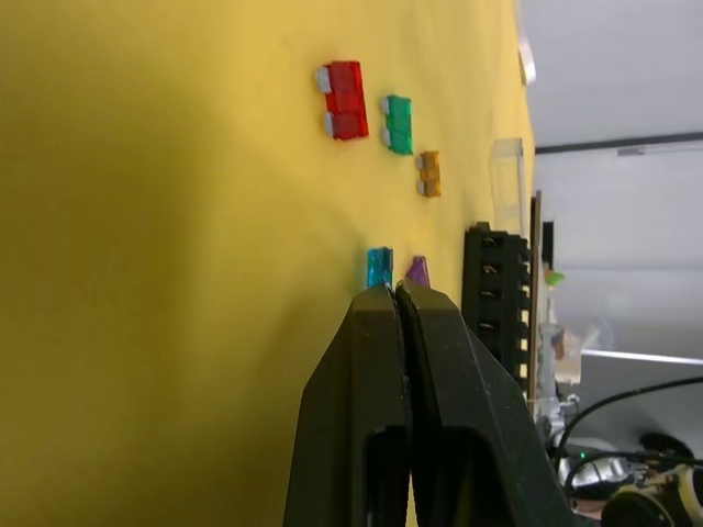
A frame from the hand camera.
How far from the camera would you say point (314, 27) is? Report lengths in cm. 10.7 cm.
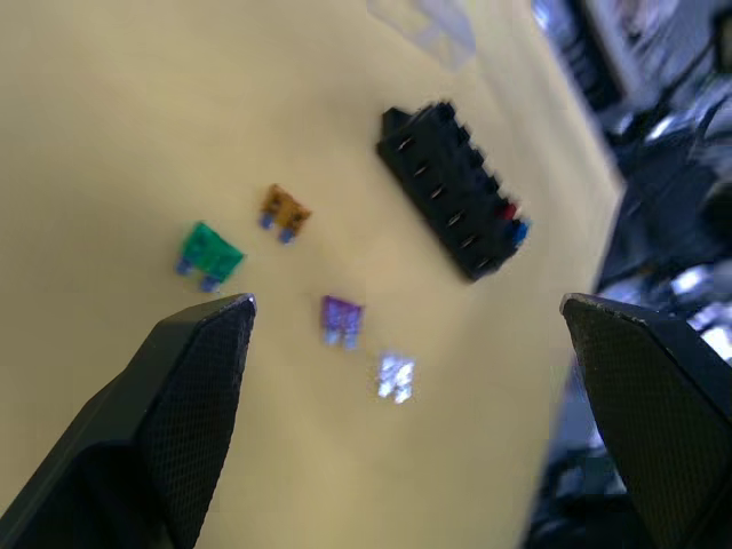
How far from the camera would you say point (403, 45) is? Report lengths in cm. 30.1 cm.
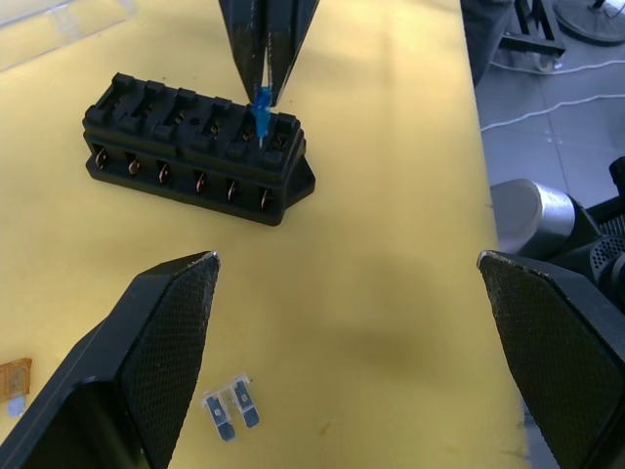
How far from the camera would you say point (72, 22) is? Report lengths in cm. 21.7 cm.
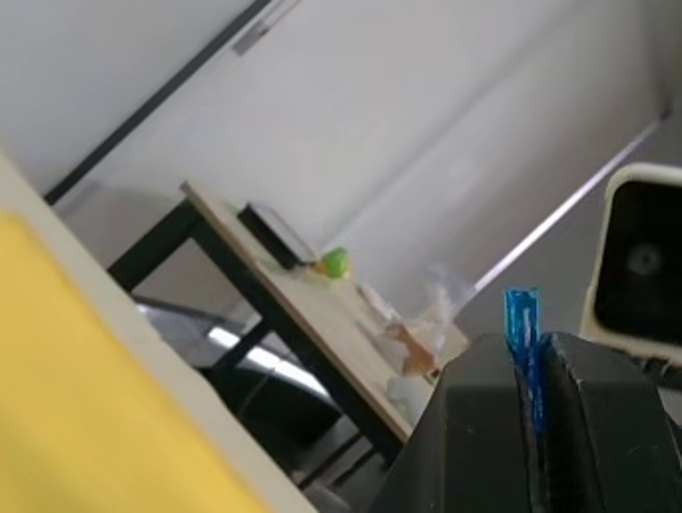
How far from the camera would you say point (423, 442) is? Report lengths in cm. 7.2 cm.
